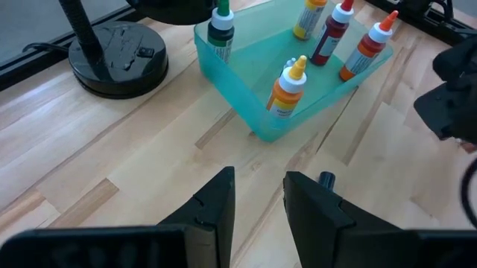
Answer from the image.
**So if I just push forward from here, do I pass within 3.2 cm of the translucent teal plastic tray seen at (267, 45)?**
no

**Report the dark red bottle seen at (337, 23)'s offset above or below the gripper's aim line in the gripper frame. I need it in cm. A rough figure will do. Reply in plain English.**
The up/down offset of the dark red bottle seen at (337, 23) from the tool axis, in the end effector's frame, is 9 cm up.

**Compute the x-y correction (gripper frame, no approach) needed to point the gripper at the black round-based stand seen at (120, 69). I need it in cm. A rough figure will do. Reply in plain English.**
To line the gripper up with the black round-based stand seen at (120, 69) in its own frame, it should move 17 cm left and 3 cm up.

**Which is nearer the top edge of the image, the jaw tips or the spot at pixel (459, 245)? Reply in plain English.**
The jaw tips are nearer the top of the image than the spot at pixel (459, 245).

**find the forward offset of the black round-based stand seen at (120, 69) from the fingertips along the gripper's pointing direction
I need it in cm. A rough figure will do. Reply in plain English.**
The remaining forward travel before the fingers are even with the black round-based stand seen at (120, 69) is 23 cm.

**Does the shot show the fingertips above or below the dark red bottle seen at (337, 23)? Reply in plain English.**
The fingertips appear below the dark red bottle seen at (337, 23) in the shot.

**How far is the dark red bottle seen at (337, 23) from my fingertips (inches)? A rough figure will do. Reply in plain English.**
The dark red bottle seen at (337, 23) lies roughly 13 in from the fingertips.

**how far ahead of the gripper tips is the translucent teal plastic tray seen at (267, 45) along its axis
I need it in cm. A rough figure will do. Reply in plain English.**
The fingertips would draw level with the translucent teal plastic tray seen at (267, 45) after a forward move of 35 cm.

